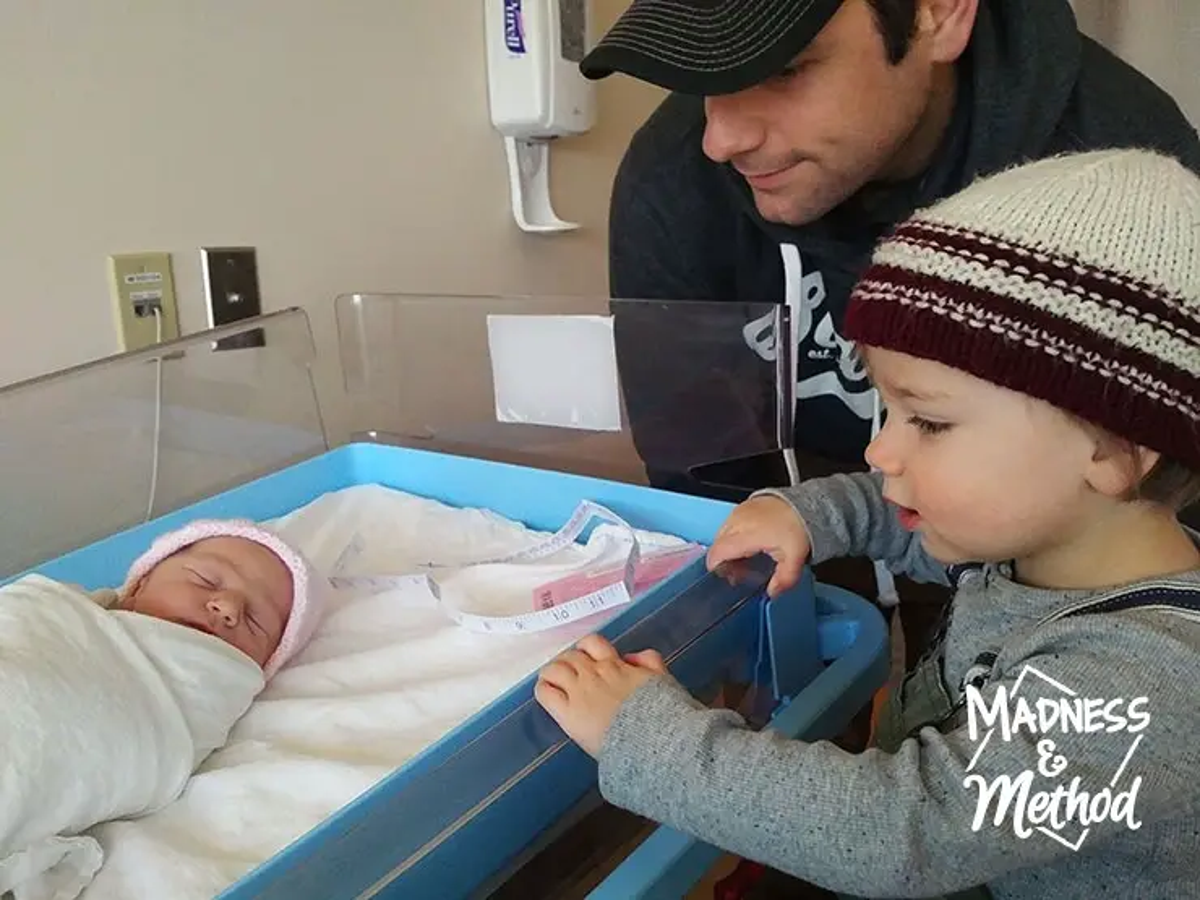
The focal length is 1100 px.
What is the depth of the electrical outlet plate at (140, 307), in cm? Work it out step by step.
Opposite edges: (139, 252), (150, 345)
Actual size ~ 9.6 cm
Size in pixels = sqrt((150 - 139)**2 + (345 - 252)**2) = 94 px
Distance = focal length * actual size / size in pixels = 1100 * 9.6 / 94 = 112.3 cm
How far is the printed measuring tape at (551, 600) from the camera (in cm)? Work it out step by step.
Opposite edges: (363, 591), (676, 537)
Actual size ~ 27.3 cm
Size in pixels = sqrt((676 - 363)**2 + (591 - 537)**2) = 318 px
Distance = focal length * actual size / size in pixels = 1100 * 27.3 / 318 = 94.4 cm
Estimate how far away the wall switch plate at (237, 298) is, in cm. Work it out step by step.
Opposite edges: (228, 246), (238, 349)
Actual size ~ 11.3 cm
Size in pixels = sqrt((238 - 228)**2 + (349 - 246)**2) = 103 px
Distance = focal length * actual size / size in pixels = 1100 * 11.3 / 103 = 120.7 cm
